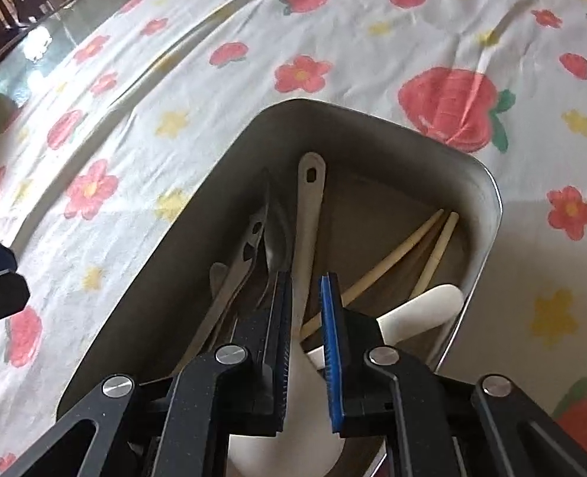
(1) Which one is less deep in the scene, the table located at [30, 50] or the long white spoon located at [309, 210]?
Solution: The closer one is the long white spoon.
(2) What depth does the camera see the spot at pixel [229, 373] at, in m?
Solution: 0.079m or so.
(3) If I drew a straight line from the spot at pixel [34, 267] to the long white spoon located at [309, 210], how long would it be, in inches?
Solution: That's roughly 8.6in.
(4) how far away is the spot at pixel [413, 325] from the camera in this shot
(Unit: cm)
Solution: The spot at pixel [413, 325] sits about 12.6cm away.
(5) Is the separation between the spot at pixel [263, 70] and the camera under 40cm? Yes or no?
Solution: yes
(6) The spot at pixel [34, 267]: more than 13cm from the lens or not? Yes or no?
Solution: yes
